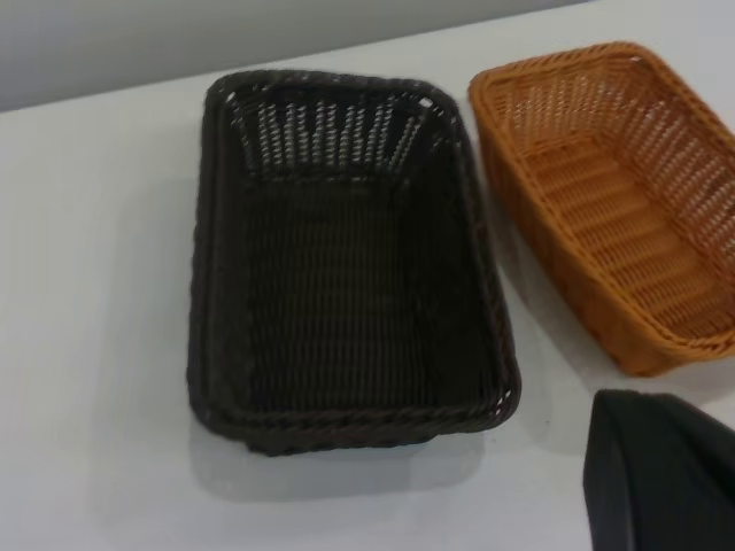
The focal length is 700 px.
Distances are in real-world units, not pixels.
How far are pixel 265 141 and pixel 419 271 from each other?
17.1cm

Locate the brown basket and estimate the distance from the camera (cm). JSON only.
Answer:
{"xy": [614, 196], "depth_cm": 65.7}

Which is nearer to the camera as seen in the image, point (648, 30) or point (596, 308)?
point (596, 308)

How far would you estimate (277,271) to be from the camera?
56.8cm

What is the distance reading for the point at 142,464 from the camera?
0.475 metres

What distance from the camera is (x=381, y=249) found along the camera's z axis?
591mm

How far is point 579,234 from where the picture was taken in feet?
2.050

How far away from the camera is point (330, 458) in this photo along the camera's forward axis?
1.615 feet

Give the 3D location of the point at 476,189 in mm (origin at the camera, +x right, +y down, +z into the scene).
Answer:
(75, -70, 526)

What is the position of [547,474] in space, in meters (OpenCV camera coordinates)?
(0.122, 0.136, 0.504)

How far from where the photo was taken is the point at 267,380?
515mm

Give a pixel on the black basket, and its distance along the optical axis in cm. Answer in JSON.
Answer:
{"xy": [345, 258], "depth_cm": 58.0}

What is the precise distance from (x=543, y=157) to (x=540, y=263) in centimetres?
12.8

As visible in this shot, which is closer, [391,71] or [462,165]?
[462,165]

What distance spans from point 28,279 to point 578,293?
426 mm

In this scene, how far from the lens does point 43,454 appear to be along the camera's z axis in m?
0.472

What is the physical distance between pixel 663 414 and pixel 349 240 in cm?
48.7

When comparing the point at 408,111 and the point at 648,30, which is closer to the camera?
the point at 408,111

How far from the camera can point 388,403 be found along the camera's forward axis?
51.1 centimetres
